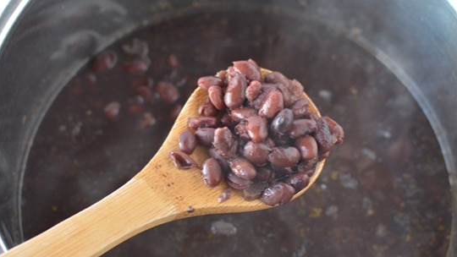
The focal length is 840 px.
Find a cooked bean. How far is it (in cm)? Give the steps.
Position in the image: (235, 91)
Endpoints: (231, 109), (239, 73)
Size in the image = √((239 - 231)² + (109 - 73)²) = 37 px
True size ≈ 1.4 cm
Depth = focal length × true size / size in the image = 840 × 1.4 / 37 = 31.8 cm
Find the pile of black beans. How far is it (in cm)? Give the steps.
Position in the image: (256, 133)
Endpoints: (190, 118), (326, 155)
Size in the image = √((326 - 190)² + (155 - 118)²) = 141 px
True size ≈ 5.5 cm
Depth = focal length × true size / size in the image = 840 × 5.5 / 141 = 32.8 cm
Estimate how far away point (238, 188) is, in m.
0.330
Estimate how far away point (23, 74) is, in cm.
38.2
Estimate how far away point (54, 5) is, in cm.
37.8
